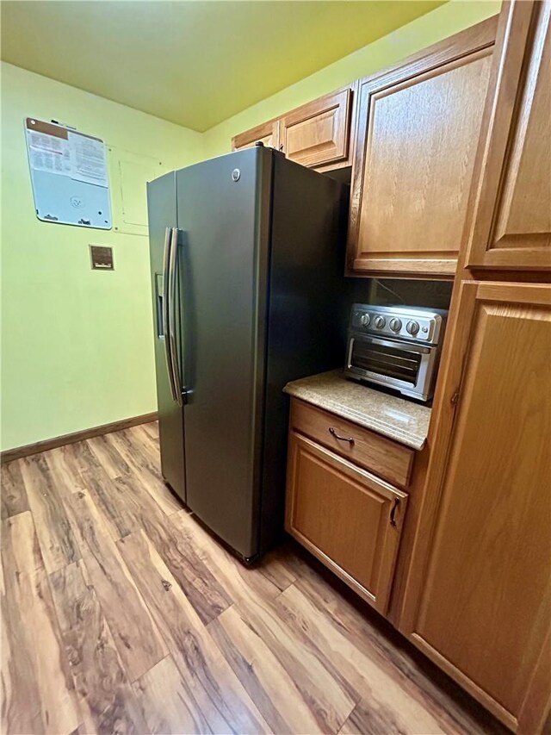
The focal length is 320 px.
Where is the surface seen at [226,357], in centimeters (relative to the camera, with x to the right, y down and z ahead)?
(-20, -4, 136)

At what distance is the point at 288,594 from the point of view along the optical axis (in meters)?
1.42

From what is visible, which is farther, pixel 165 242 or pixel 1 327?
pixel 1 327

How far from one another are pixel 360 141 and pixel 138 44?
1307 mm

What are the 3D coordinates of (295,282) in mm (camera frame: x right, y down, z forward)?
(83, -348, 1316)

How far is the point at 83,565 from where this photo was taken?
1518 mm

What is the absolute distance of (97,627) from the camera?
1.25 m

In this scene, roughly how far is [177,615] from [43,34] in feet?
9.04

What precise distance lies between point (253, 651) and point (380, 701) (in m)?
0.45

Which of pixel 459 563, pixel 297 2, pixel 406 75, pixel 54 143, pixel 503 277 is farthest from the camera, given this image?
pixel 54 143

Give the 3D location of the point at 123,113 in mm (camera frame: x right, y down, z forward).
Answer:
(-1071, -1791, 2271)

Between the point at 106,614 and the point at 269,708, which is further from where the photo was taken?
the point at 106,614

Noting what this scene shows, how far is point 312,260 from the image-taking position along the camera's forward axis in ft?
4.45

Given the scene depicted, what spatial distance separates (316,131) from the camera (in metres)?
1.43

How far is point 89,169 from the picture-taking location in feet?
7.25

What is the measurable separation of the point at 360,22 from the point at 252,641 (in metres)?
2.62

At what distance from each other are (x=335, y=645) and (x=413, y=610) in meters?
0.37

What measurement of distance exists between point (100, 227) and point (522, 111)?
249 centimetres

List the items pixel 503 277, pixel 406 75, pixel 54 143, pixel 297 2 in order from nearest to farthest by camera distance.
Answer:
pixel 503 277
pixel 406 75
pixel 297 2
pixel 54 143

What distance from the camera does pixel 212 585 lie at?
4.75 feet

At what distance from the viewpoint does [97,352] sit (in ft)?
8.24

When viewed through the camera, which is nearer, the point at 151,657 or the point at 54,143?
the point at 151,657

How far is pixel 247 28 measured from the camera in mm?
1486
